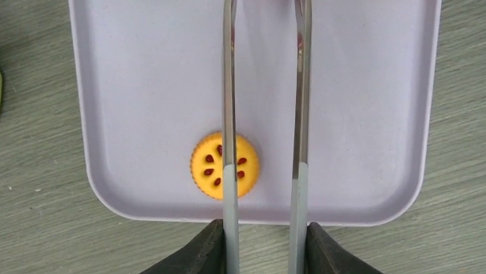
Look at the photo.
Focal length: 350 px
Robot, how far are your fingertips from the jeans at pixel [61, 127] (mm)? I can't spot any jeans.
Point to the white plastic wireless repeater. I can't tell, because I don't see any white plastic wireless repeater.
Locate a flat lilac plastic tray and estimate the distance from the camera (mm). [352, 110], 223 millimetres
